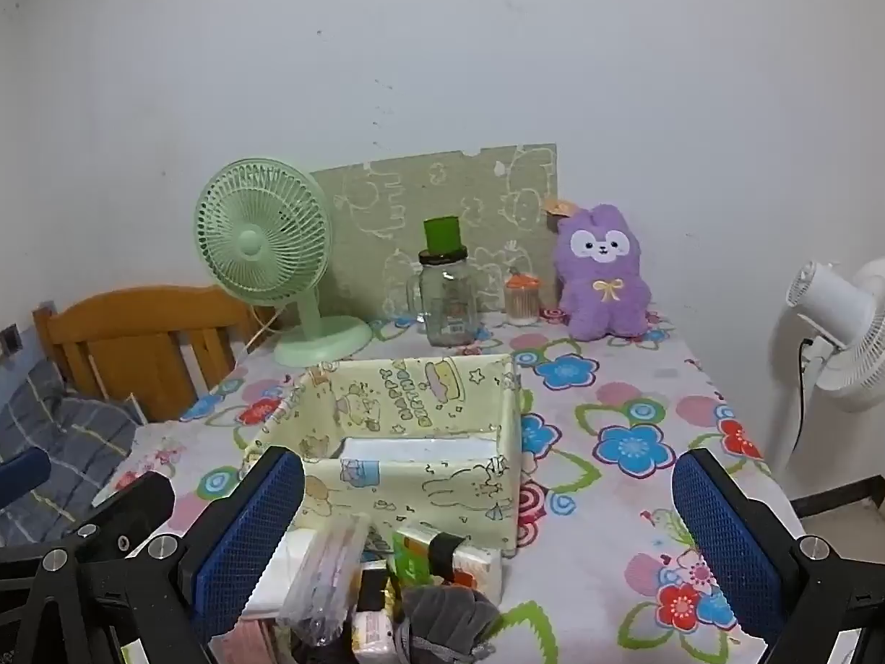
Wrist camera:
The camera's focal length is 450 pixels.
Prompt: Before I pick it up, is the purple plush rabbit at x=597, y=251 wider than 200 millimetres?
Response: nope

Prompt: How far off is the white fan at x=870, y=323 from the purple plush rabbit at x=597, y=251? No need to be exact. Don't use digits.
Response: four hundred ninety-three millimetres

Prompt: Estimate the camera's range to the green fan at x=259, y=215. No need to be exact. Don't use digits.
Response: five hundred fourteen millimetres

